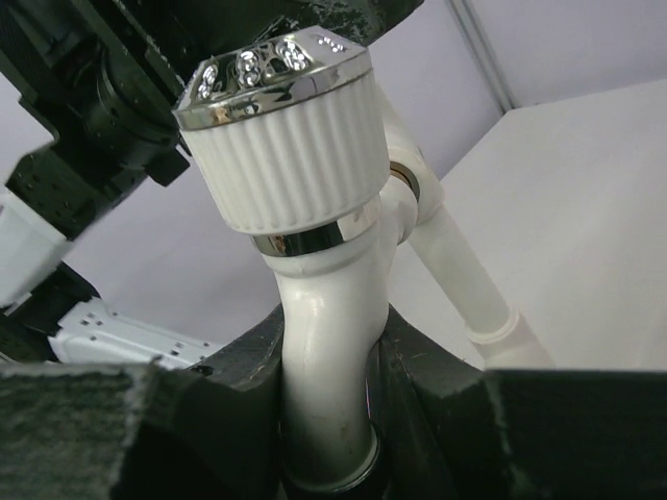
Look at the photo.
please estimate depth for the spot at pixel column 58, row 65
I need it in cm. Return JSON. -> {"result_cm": 22}
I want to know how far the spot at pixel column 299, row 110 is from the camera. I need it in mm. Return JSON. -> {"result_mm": 74}
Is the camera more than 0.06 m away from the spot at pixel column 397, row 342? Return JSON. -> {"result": true}
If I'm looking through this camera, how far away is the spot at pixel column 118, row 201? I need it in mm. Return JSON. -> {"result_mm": 294}
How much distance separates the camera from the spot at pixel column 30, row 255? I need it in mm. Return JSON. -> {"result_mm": 337}
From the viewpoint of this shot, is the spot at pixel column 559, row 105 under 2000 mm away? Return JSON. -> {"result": true}
